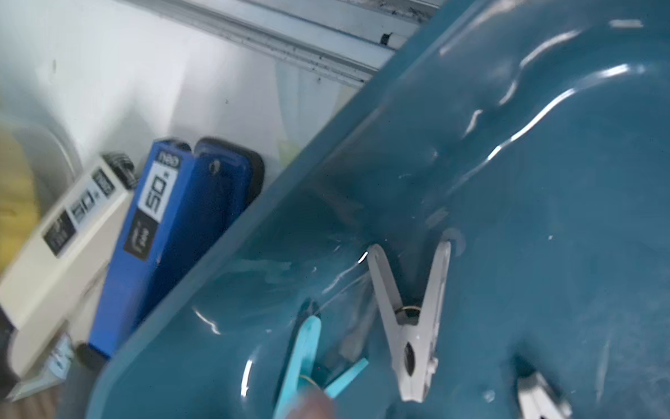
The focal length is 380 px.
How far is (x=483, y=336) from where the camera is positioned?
130 mm

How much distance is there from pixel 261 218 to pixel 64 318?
0.137 m

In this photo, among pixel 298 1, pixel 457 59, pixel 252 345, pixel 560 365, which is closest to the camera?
pixel 457 59

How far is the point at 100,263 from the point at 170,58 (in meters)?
0.100

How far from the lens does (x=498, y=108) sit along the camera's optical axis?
4.64 inches

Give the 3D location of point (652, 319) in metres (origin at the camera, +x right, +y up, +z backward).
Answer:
(0.099, -0.032, -0.105)

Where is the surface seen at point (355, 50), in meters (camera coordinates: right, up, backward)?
(0.010, 0.062, -0.169)

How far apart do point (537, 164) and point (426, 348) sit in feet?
0.229

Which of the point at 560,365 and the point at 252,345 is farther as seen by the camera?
the point at 252,345

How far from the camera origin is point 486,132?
0.124 meters

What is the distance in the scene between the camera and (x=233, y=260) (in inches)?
4.63

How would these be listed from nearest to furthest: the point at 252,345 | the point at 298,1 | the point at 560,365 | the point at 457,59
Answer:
the point at 457,59, the point at 560,365, the point at 252,345, the point at 298,1

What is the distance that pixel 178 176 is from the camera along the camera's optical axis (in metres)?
0.156

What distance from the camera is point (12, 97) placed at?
10.88 inches

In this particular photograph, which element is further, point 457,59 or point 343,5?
point 343,5

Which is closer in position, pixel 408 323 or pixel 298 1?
pixel 408 323

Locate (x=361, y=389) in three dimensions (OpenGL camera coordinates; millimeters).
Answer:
(12, -70, -151)

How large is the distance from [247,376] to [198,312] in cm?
5.8

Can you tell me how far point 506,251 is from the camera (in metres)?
0.125

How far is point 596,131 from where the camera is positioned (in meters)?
0.111

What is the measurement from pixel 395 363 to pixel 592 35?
4.55 inches

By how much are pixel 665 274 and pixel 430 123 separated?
8.3 cm

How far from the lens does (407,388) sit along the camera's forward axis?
0.133 meters
